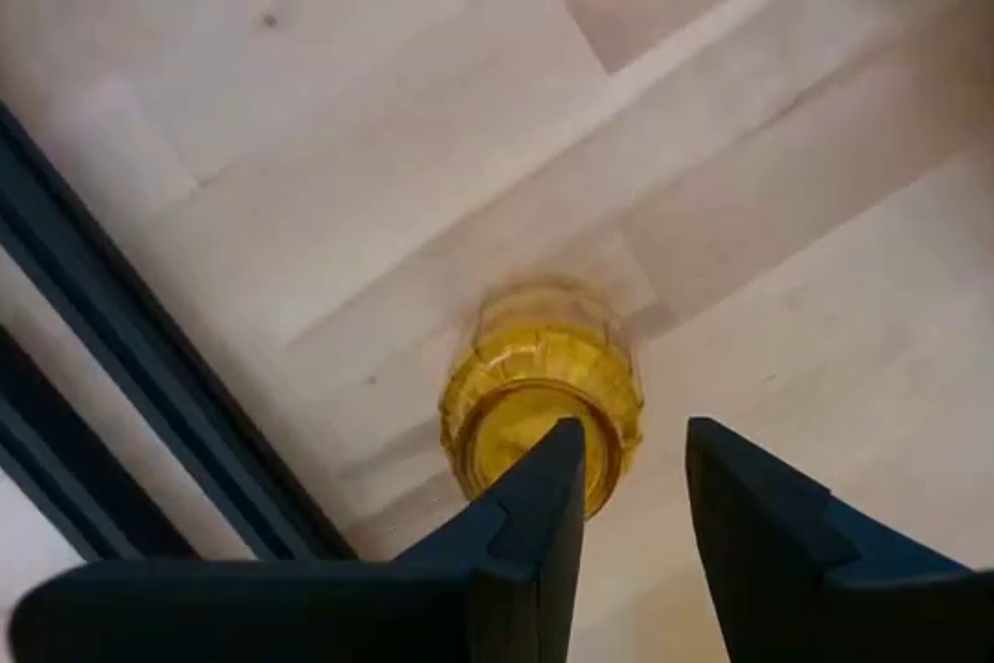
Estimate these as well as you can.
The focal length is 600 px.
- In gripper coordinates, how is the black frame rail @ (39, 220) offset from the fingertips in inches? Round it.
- left: 8 inches, up: 1 inch, forward: 4 inches
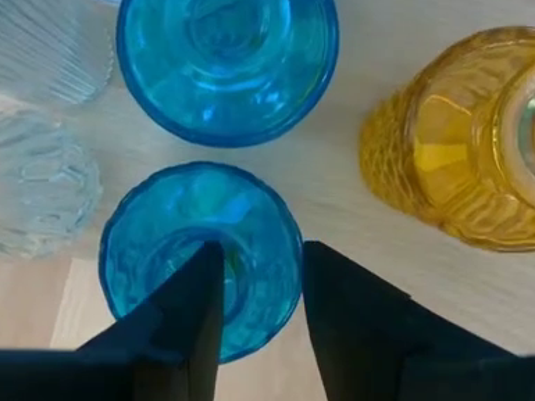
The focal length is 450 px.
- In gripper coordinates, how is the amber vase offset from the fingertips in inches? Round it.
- right: 3 inches, up: 1 inch, forward: 1 inch
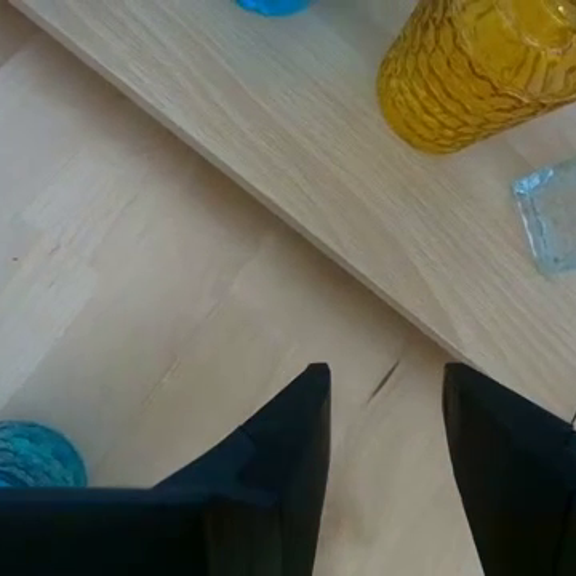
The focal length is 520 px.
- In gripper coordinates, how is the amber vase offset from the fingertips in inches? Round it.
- right: 2 inches, up: 3 inches, forward: 4 inches
